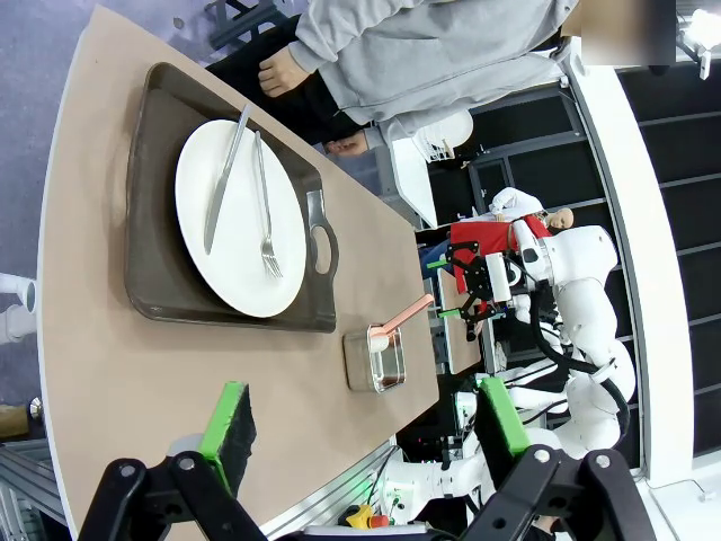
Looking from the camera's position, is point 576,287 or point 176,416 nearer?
point 176,416

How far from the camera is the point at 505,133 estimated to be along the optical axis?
4.687m

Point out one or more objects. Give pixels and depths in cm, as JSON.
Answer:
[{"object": "plate", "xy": [287, 225], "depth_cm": 58.4}]

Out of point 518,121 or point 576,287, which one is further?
point 518,121

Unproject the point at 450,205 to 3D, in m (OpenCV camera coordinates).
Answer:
(1.122, -0.880, 4.955)

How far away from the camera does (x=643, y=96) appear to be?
3.687 meters

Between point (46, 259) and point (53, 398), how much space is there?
0.360ft

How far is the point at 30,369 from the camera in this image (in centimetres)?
87.5

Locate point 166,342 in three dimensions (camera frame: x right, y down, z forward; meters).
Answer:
(-0.190, 0.064, 0.368)

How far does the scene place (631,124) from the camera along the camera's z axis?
12.380 ft

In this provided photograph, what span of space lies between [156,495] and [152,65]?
43.8 centimetres

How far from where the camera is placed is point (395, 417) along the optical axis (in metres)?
0.887

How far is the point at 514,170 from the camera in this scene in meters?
4.623

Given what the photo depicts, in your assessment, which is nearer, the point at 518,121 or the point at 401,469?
the point at 401,469

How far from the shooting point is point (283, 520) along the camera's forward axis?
657 millimetres

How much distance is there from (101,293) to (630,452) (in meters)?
5.014

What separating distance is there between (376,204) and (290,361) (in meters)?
0.584

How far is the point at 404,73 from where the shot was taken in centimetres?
77.9
